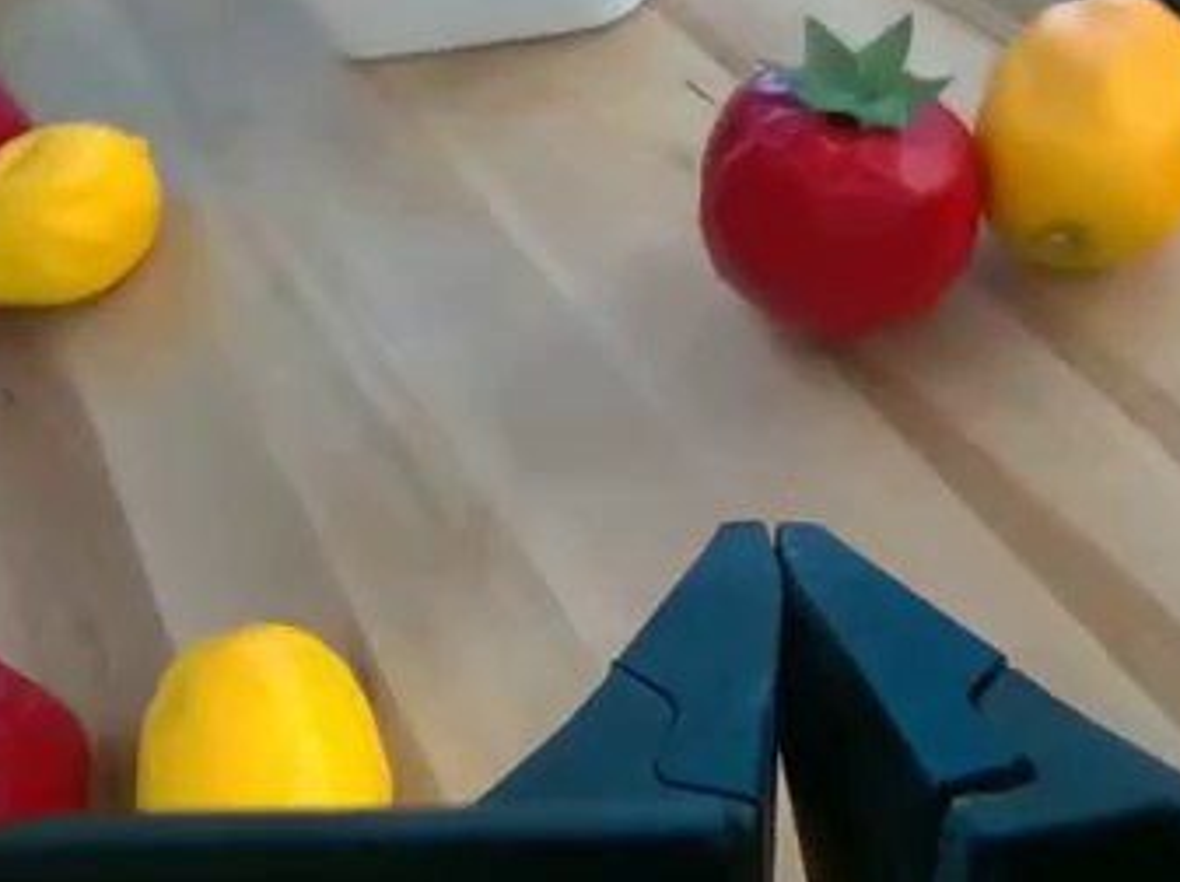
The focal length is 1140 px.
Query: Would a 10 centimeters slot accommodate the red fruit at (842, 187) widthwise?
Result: Yes
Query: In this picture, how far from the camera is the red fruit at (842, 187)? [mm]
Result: 250
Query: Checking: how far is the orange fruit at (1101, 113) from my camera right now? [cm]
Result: 25.5
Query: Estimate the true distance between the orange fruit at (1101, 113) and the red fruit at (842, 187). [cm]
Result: 6.2
